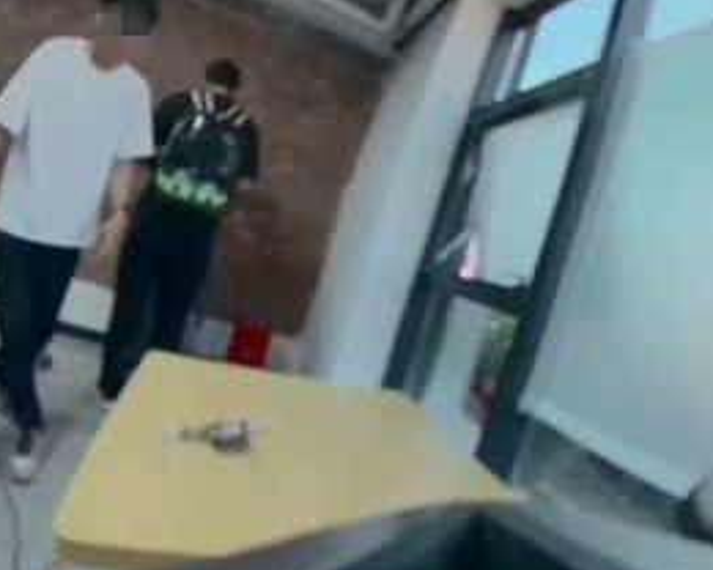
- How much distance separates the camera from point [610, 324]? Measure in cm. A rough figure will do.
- about 102 cm
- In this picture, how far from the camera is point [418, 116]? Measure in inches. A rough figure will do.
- about 79 in
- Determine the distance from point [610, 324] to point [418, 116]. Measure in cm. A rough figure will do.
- about 145 cm
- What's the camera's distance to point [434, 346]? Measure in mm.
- about 2149 mm
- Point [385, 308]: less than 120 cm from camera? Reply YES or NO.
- NO
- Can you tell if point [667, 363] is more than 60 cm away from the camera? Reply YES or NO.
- YES
